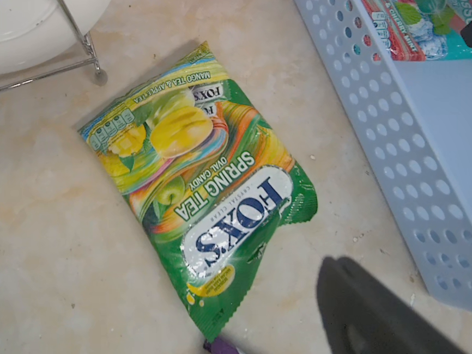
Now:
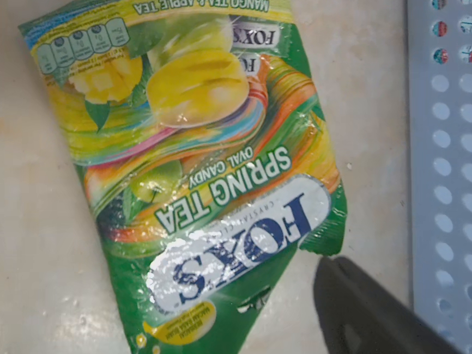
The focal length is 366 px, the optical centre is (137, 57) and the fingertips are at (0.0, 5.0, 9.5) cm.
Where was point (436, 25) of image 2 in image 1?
[328, 47]
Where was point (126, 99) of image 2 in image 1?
[141, 149]
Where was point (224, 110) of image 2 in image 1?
[199, 139]
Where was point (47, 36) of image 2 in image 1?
[92, 130]
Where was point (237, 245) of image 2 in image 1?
[233, 219]
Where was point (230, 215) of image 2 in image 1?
[222, 201]
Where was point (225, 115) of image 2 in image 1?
[200, 141]
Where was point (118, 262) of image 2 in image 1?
[161, 247]
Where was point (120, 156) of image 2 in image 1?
[145, 182]
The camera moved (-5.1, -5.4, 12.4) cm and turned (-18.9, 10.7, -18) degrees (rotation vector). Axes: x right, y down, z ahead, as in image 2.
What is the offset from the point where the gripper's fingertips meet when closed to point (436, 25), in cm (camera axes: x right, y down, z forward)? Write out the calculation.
In image 1: (328, 47)
Lens distortion: small
Without the rotation = (328, 47) rotated by (18.9, -10.7, 18) degrees = (266, -23)
Shift in x = 266 − 436 = -170 px
Pixels from centre = 266 − 137 = 129 px
Depth = (focal length × move right − pixels from centre × move ahead) / shift = (366 × (-5.1) − 129 × 12.4) / (-170) = (-1866.6 − 1599.6) / (-170) = -3466.2 / (-170) = 20.4 cm
Right of the camera = (x − centre x) × depth / focal length = (436 − 137) × 20.4 / 366 = 16.7 cm
Down from the camera = (y − centre y) × depth / focal length = (25 − 57) × 20.4 / 366 = -1.8 cm
Offset = (right, down, depth) − fingertips = (16.7, -1.8, 20.4) − (0.0, 5.0, 9.5) = (16.7, -6.8, 10.9) cm
Between the fingers? no
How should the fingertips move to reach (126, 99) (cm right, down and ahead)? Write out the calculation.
In image 1: (141, 149)
Lens distortion: small, but non-square pixels can throw off triangulation
Depth ≈ 16.3 cm
Right of the camera = (x − centre x) × depth / focal length = (126 − 137) × 16.3 / 366 = -0.5 cm
Down from the camera = (y − centre y) × depth / focal length = (99 − 57) × 16.3 / 366 = 1.9 cm
Offset = (right, down, depth) − fingertips = (-0.5, 1.9, 16.3) − (0.0, 5.0, 9.5) = (-0.5, -3.1, 6.8) cm
Between the fingers? no
